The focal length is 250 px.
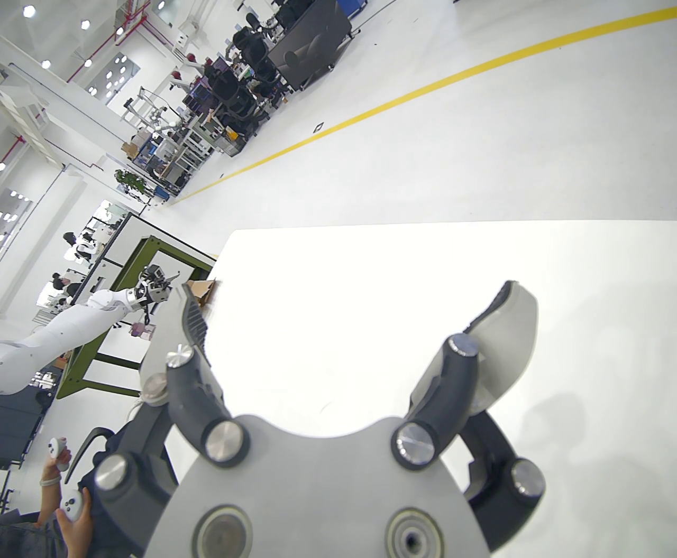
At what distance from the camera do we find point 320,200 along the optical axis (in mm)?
1910

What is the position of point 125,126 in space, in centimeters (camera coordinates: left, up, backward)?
(453.5, 303.2, -523.6)

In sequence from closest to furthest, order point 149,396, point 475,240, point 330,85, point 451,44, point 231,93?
point 149,396 → point 475,240 → point 451,44 → point 330,85 → point 231,93

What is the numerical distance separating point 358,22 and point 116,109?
5.675m

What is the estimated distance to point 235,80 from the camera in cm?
344.9

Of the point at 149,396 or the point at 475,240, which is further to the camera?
the point at 475,240

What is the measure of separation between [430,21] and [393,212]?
2337 millimetres

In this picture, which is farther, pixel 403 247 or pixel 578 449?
pixel 403 247

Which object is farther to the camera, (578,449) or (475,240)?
(475,240)

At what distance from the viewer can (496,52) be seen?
4.743 ft

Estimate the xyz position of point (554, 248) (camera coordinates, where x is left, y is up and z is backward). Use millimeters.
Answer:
(-240, 17, -255)

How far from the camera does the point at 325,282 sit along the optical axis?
1.550ft

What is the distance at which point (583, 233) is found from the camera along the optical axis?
0.242 metres

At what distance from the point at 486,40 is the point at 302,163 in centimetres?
169.7

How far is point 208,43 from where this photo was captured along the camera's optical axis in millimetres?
5221

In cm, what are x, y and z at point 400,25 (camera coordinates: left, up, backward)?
(-78.4, 272.2, -268.8)

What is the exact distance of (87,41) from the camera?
16.154 ft

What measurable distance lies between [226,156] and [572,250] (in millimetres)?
5221

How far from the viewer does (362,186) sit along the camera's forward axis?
5.442ft

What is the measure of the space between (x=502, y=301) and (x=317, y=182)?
2125mm

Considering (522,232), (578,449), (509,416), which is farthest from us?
(522,232)

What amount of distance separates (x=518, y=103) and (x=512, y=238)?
1.354 m

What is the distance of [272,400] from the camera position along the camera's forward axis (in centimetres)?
41.9
